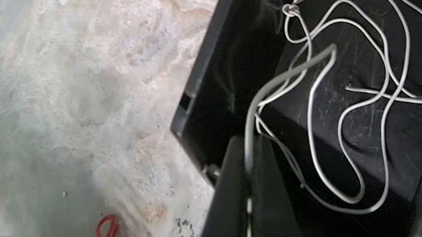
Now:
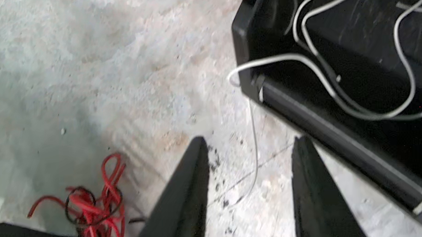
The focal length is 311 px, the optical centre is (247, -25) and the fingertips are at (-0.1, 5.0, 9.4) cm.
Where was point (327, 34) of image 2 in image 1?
[290, 113]
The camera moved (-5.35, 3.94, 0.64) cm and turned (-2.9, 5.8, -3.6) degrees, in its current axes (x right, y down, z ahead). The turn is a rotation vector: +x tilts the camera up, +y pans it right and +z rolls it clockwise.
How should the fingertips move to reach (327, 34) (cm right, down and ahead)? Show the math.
Match in image 1: (290, 113)
Lens distortion: small
Without the rotation = (290, 113) rotated by (2.9, -5.8, 3.6) degrees = (250, 95)
Parallax in x = 250 − 327 = -77 px
Pixels from centre = 250 − 247 = 3 px
Depth = (focal length × move right − pixels from centre × move ahead) / parallax = (311 × (-5.35) − 3 × 0.64) / (-77) = (-1663.85 − 1.92) / (-77) = -1665.77 / (-77) = 21.6 cm
Right of the camera ≈ 5.6 cm
Down from the camera ≈ 3.9 cm
Offset = (right, down, depth) − fingertips = (5.6, 3.9, 21.6) − (-0.1, 5.0, 9.4) = (5.7, -1.1, 12.2) cm
Between the fingers? no
